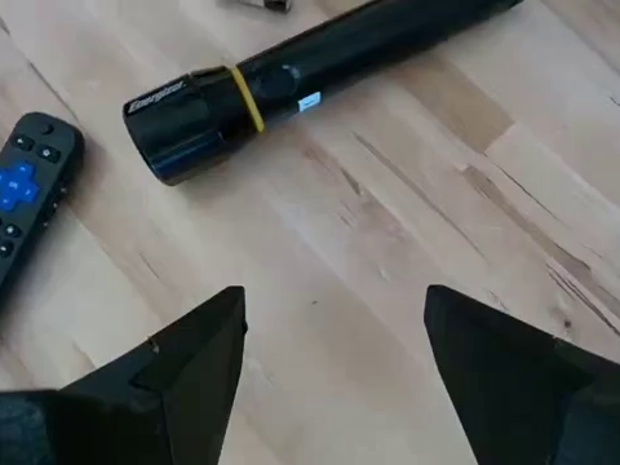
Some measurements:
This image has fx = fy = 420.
Need the left-right offset of the black remote at pixel (12, 211) wrt the fingertips.

6.6 inches to the left.

In image terms, is the black flashlight at pixel (198, 116) left of the end effector? Return a boolean.

True

Along the approach direction, how far is the black remote at pixel (12, 211) past the fingertips?

4.7 inches.

how far forward must the claw go to be level with the black flashlight at pixel (198, 116)

4.4 inches.

